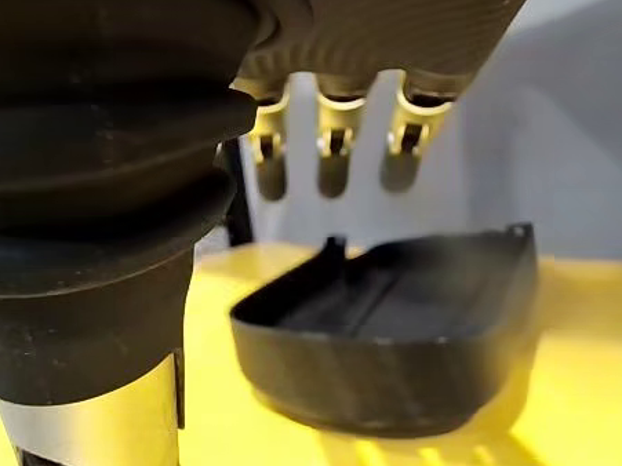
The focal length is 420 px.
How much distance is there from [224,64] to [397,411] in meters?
0.168

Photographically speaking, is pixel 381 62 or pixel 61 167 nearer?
pixel 61 167

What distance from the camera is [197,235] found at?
2.52 inches

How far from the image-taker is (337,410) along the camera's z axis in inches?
7.57

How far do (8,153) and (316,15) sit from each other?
0.199 ft

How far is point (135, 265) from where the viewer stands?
54mm

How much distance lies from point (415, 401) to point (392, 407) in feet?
0.033

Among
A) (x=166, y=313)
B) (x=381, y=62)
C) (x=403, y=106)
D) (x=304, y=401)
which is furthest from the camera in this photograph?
(x=304, y=401)

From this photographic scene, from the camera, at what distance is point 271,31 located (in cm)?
6.8

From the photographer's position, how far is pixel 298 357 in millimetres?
196

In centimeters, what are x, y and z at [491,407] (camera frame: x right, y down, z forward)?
(8.2, 8.0, 19.9)

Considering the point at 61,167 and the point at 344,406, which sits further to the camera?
the point at 344,406

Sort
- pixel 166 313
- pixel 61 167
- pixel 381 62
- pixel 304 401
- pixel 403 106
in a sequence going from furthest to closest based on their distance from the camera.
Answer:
1. pixel 304 401
2. pixel 403 106
3. pixel 381 62
4. pixel 166 313
5. pixel 61 167

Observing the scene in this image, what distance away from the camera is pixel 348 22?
83 millimetres

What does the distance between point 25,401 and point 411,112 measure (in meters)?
0.132

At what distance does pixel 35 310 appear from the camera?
0.174 ft

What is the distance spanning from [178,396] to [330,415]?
13.1 cm

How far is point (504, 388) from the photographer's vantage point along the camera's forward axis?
0.212 m

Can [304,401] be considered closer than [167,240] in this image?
No

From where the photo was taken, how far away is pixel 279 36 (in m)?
0.071

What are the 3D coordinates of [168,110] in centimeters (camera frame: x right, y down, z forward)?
(-1.7, -1.5, 5.1)

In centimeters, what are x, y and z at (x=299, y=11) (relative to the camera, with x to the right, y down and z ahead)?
(-0.2, -3.5, 6.6)
